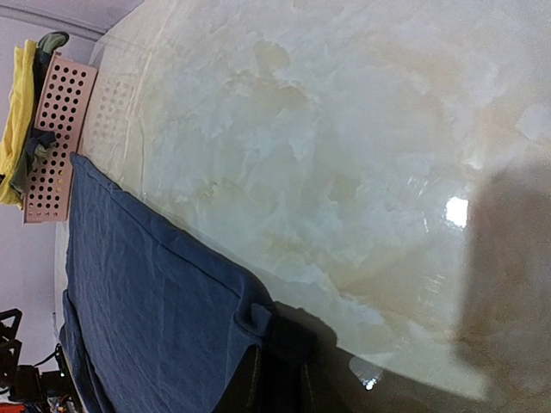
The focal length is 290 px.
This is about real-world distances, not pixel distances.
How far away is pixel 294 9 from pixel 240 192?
89 millimetres

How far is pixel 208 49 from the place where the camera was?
0.517ft

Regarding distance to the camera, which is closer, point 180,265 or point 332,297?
point 332,297

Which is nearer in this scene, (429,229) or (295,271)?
(429,229)

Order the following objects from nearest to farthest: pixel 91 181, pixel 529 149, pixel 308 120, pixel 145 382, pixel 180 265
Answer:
1. pixel 529 149
2. pixel 308 120
3. pixel 180 265
4. pixel 145 382
5. pixel 91 181

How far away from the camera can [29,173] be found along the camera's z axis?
33.8 centimetres

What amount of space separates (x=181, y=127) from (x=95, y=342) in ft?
0.942

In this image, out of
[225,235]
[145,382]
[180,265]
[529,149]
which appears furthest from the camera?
[145,382]

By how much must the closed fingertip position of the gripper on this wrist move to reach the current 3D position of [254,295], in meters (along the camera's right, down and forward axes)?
(-0.010, -0.018, 0.018)

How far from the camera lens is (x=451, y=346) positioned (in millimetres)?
66

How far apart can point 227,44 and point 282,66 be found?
2.03 inches

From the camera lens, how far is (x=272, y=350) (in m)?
0.087

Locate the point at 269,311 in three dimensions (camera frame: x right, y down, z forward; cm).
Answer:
(-0.3, 3.9, 10.3)

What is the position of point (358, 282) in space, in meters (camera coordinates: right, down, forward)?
(0.026, 0.024, 0.088)

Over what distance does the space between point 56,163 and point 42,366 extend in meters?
0.705

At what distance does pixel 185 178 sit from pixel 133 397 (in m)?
0.208

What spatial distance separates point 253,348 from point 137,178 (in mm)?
166

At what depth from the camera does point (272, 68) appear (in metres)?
0.120

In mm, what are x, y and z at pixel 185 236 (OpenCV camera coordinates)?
(-48, 16, 149)

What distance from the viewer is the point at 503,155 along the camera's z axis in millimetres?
62

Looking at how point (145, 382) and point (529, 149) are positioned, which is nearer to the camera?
point (529, 149)

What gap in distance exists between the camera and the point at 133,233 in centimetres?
19.9

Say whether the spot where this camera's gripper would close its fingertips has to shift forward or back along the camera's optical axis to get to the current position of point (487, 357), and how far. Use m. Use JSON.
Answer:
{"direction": "back", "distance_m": 0.035}

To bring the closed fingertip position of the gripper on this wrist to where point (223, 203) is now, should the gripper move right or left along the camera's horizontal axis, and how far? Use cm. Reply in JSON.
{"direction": "left", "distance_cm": 2.6}

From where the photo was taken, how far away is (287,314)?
104 millimetres

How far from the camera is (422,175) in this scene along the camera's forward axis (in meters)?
0.077

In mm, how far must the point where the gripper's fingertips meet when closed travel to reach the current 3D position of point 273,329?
10
